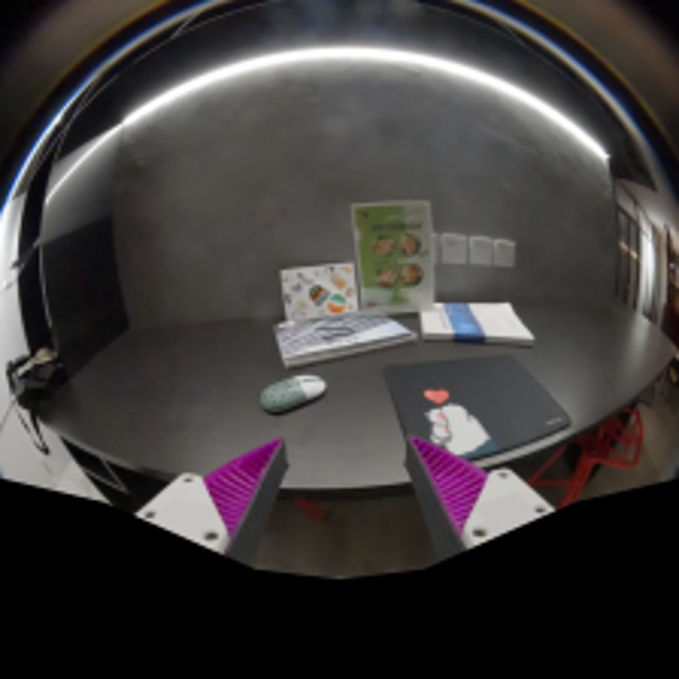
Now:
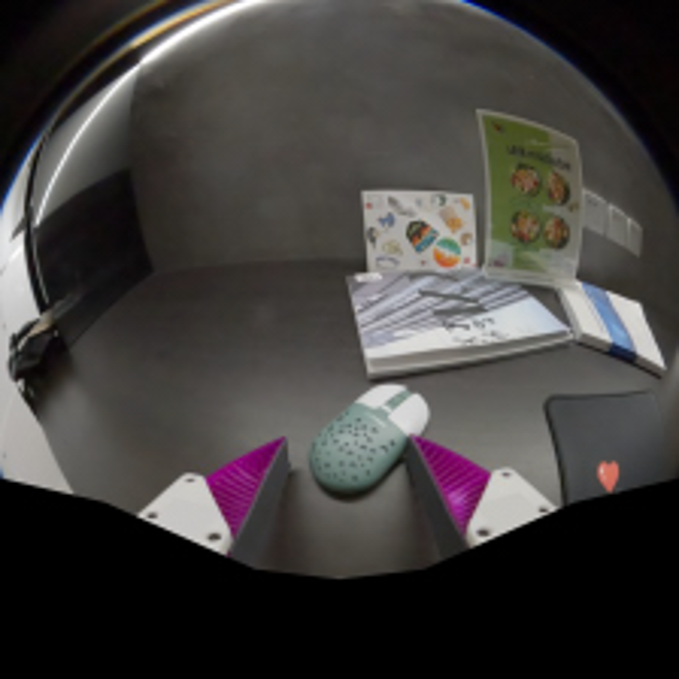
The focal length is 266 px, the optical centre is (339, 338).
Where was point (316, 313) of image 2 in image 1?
[257, 346]
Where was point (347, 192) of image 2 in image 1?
[270, 270]
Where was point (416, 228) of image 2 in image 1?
[315, 291]
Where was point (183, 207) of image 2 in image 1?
[157, 278]
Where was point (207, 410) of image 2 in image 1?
[203, 392]
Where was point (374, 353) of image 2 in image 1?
[287, 355]
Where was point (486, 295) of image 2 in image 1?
[358, 325]
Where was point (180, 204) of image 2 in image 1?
[154, 275]
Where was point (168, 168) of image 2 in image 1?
[145, 244]
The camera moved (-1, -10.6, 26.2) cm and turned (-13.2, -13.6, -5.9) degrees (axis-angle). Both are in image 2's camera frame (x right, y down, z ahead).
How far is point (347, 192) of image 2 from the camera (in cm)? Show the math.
In image 1: (270, 270)
Lens distortion: too large to triangulate
Estimated depth ≈ 46.2 cm
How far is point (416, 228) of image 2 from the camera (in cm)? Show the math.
In image 1: (315, 291)
Lens distortion: too large to triangulate
Estimated depth ≈ 43.2 cm
